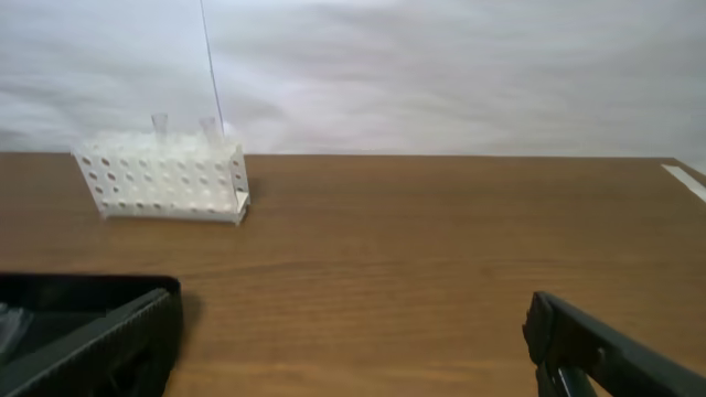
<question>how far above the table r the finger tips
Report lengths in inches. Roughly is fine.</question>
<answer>7</answer>
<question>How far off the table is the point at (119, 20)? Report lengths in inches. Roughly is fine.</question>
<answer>8</answer>
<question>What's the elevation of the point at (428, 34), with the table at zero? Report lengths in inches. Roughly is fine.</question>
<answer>7</answer>
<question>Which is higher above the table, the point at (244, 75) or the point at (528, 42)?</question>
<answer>point at (528, 42)</answer>
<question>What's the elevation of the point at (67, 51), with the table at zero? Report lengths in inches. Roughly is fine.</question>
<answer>6</answer>
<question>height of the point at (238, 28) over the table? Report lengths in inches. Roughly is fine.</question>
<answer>7</answer>
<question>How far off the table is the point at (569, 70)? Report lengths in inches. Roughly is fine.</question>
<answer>6</answer>
